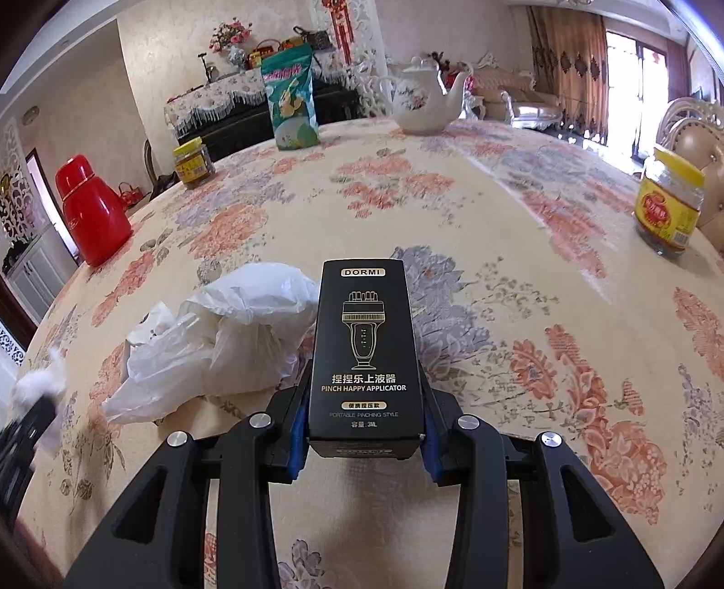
The distance between the lens and pixel (282,199) is 35.2 cm.
Along the viewing axis, pixel (324,99) lies beyond pixel (279,134) by 143.1 cm.
The depth of pixel (374,462) is 11.7 cm.
Between pixel (320,162) and pixel (279,134), the distance is 19.9 cm.
In camera coordinates, pixel (320,162) has a depth of 43.9 cm.
A string stretched from pixel (324,99) to pixel (497,436) would measure 257.6 cm.
